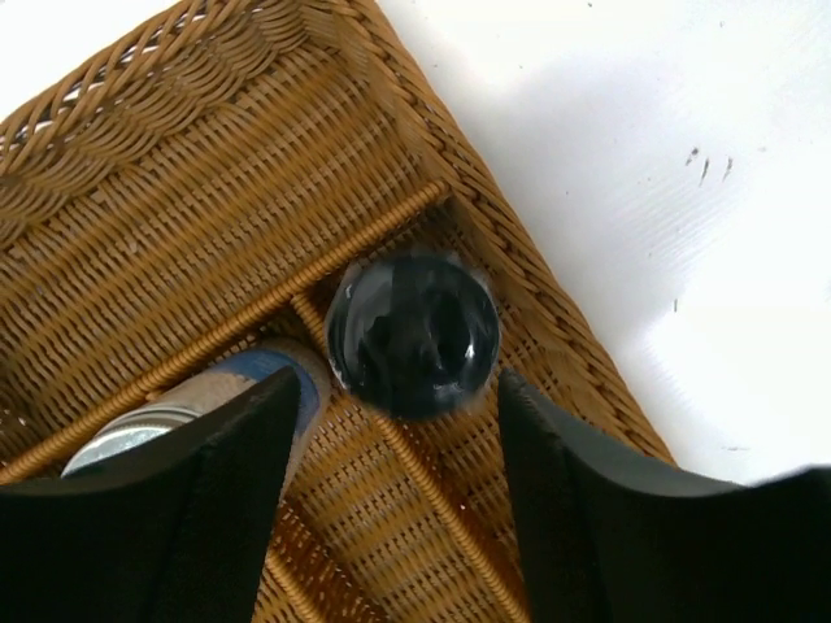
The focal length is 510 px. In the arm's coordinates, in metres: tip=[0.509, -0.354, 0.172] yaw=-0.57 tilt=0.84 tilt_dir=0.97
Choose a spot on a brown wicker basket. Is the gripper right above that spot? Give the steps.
Brown wicker basket: at (249, 146)
Going straight down, the gripper lands at: (395, 361)
Error right in the picture ≈ -0.082 m
Error up in the picture ≈ 0.104 m
Picture right, in the arm's axes = (cos(yaw), sin(yaw)) = (cos(-0.57), sin(-0.57)) = (0.842, -0.540)
Picture up, in the arm's axes = (-sin(yaw), cos(yaw)) = (0.540, 0.842)
Move = error right × picture right + error up × picture up = -0.082 × (0.842, -0.540) + 0.104 × (0.540, 0.842) = (-0.013, 0.132) m
New position = tip + move = (0.509, -0.354) + (-0.013, 0.132) = (0.496, -0.222) m
Distance to move = √((-0.013)² + 0.132²) = 0.133 m
Lined up (within 0.02 m)? 0.133 ≥ 0.02, so no
